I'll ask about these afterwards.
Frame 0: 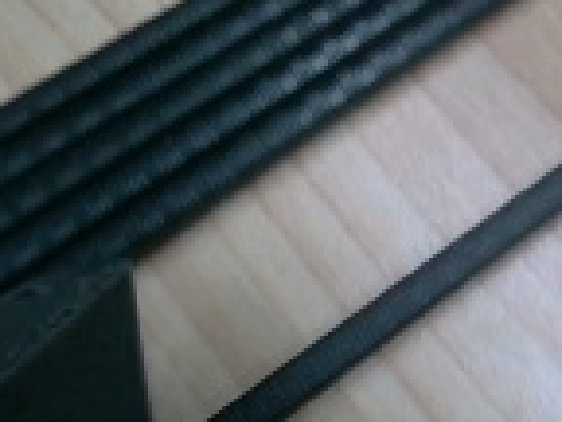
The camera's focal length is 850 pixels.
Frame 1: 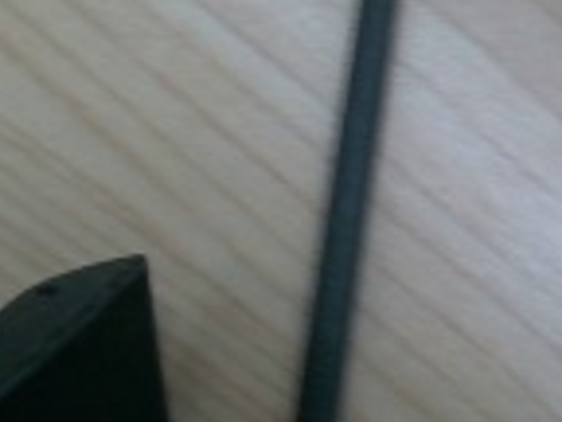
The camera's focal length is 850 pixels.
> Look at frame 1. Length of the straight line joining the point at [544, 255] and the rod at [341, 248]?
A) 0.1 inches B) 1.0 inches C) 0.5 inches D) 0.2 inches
B
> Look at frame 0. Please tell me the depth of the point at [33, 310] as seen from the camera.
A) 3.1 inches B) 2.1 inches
A
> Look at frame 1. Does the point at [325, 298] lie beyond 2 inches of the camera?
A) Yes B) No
A
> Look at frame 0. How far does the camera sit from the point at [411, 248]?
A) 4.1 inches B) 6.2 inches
A
